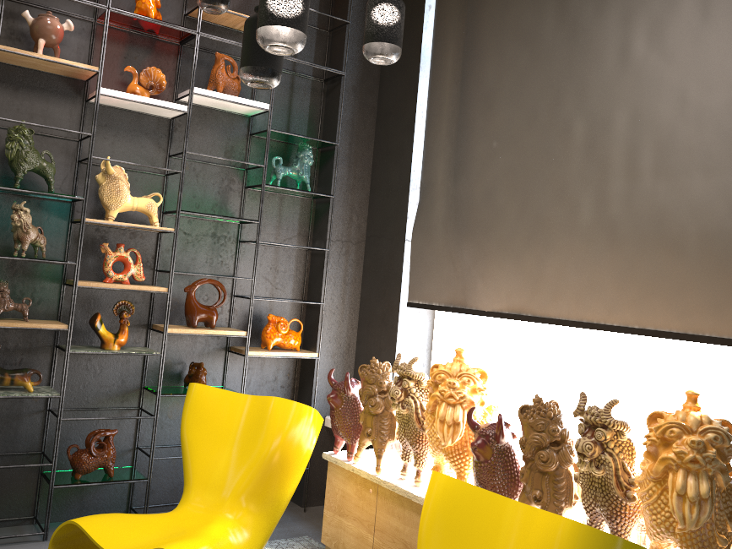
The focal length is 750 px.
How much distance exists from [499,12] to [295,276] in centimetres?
206

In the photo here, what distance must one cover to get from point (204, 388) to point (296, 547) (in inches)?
44.9

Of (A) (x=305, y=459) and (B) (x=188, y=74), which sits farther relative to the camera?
(B) (x=188, y=74)

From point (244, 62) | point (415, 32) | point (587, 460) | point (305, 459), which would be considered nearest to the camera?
point (244, 62)

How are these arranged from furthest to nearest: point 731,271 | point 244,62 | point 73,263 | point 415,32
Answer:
point 415,32, point 73,263, point 731,271, point 244,62

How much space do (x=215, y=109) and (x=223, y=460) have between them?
7.13 feet

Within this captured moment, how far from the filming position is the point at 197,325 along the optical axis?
14.1 feet

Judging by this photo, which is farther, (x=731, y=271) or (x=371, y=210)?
(x=371, y=210)

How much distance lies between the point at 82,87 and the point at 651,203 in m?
3.01

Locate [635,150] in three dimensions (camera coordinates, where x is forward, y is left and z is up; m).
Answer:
(3.25, -1.18, 0.54)

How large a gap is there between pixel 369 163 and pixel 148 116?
1450mm

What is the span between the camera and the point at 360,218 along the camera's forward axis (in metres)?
4.90

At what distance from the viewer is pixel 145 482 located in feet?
14.3

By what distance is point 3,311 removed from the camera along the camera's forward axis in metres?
3.76

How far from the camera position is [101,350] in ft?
13.1

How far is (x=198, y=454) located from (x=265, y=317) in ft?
4.86

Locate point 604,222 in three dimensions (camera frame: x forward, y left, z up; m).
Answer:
(3.35, -1.07, 0.23)

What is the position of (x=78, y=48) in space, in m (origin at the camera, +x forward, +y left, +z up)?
(4.03, 1.58, 1.24)

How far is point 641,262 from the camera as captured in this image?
3.18 meters

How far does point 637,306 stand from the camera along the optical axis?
3186 mm

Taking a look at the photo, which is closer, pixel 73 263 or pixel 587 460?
pixel 587 460

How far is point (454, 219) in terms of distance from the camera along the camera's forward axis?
4217 mm

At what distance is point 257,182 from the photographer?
184 inches
